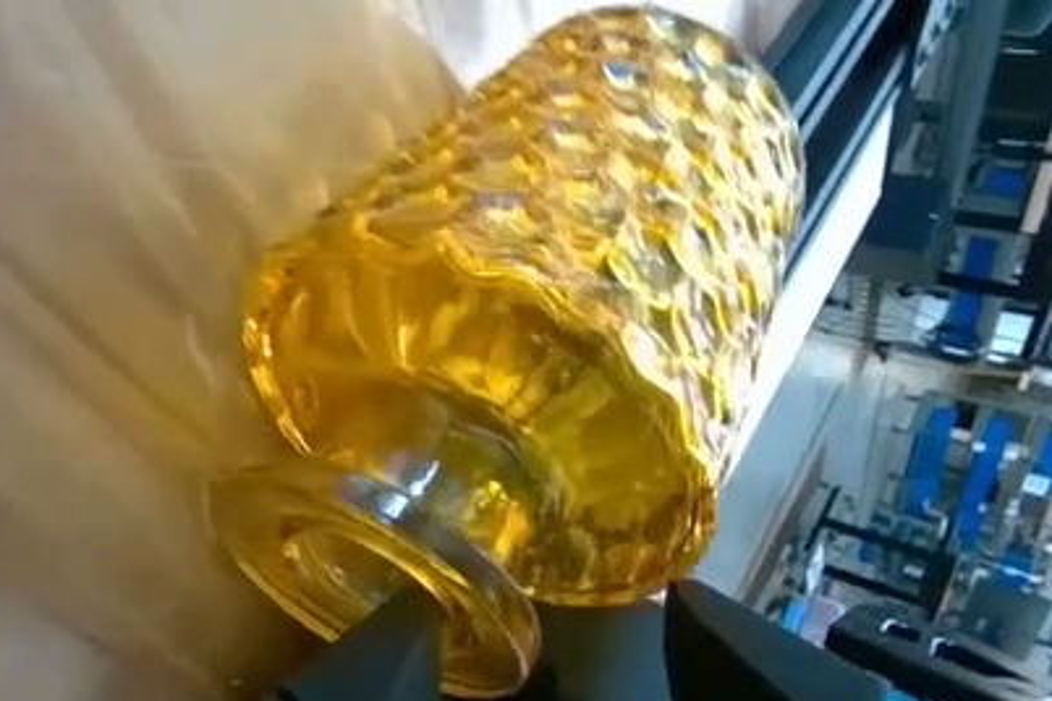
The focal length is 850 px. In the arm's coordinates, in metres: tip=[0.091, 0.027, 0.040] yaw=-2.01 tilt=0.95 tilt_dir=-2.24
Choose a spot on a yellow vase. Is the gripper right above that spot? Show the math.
Yellow vase: at (506, 315)
Going straight down, the gripper lands at: (247, 467)
Gap right in the image ≈ 0.003 m
Gap up in the image ≈ 0.037 m
Image right, in the arm's axes = (cos(yaw), sin(yaw)) = (cos(-2.01), sin(-2.01)) = (-0.425, -0.905)
Image up, in the arm's axes = (-sin(yaw), cos(yaw)) = (0.905, -0.425)
Move = gap right × image right + gap up × image up = 0.003 × (-0.425, -0.905) + 0.037 × (0.905, -0.425) = (0.032, -0.018) m
New position = tip + move = (0.091, 0.027) + (0.032, -0.018) = (0.123, 0.009) m
Distance to move = √(0.032² + (-0.018)²) = 0.037 m
Lined up (within 0.02 m)? 0.037 ≥ 0.02, so no
